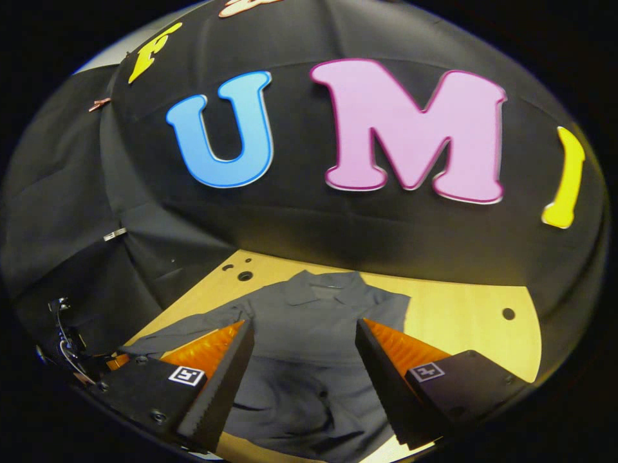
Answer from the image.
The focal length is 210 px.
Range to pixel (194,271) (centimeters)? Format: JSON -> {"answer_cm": 80.6}
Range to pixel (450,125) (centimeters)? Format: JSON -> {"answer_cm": 25.3}
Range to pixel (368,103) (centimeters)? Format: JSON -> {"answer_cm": 28.3}
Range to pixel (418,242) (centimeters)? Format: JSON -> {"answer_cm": 45.8}
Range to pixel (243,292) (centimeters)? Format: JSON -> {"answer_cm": 58.7}
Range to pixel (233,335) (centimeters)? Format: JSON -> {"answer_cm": 11.5}
